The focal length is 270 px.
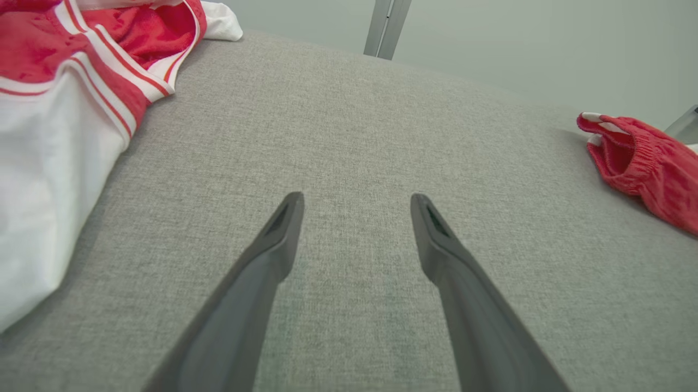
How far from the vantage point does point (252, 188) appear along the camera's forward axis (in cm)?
15.6

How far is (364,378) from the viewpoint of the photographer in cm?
11.1

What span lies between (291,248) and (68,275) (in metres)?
0.108

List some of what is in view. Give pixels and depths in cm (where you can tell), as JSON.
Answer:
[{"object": "shorts", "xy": [649, 163]}, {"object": "jersey", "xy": [54, 109], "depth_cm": 11.1}]

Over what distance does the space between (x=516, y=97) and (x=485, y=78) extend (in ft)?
1.259

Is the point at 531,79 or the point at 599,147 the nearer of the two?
the point at 599,147

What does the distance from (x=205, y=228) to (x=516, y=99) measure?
404 millimetres

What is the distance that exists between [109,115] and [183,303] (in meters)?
0.107

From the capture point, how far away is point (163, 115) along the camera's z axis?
0.593 ft

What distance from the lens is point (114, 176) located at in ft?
0.468

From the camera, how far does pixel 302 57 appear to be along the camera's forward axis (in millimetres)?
294

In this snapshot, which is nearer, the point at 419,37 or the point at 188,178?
the point at 188,178

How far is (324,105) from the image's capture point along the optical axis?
229mm

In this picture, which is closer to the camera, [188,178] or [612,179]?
[188,178]

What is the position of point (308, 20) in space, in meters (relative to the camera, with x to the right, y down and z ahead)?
(-0.091, -0.379, 0.599)

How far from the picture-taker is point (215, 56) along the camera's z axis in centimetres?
25.3

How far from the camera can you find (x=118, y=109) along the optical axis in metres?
0.143

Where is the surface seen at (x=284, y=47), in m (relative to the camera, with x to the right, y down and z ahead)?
(-0.075, -0.165, 0.310)
